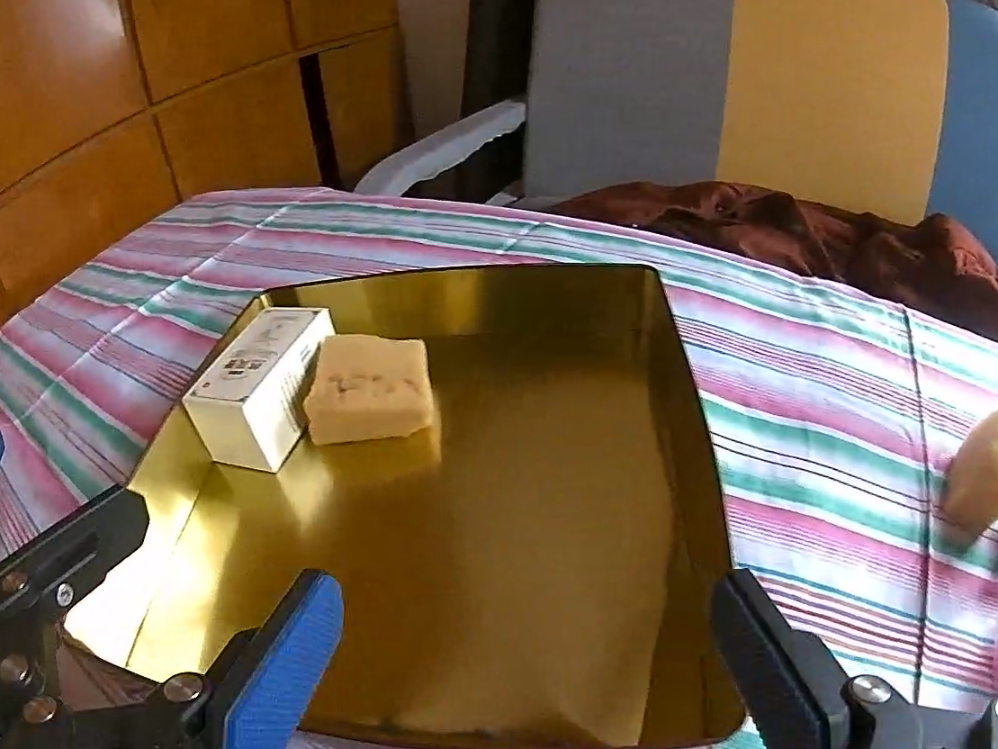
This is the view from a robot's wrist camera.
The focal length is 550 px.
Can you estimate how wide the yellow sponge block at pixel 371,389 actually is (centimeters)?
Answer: Probably around 7.1 cm.
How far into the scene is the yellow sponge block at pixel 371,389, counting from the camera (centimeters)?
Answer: Approximately 30.1 cm.
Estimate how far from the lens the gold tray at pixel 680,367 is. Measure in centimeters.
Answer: Close to 26.6 cm.
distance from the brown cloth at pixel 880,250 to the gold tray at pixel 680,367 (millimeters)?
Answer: That's roughly 594 mm.
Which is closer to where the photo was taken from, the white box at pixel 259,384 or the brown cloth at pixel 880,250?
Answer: I'd say the white box.
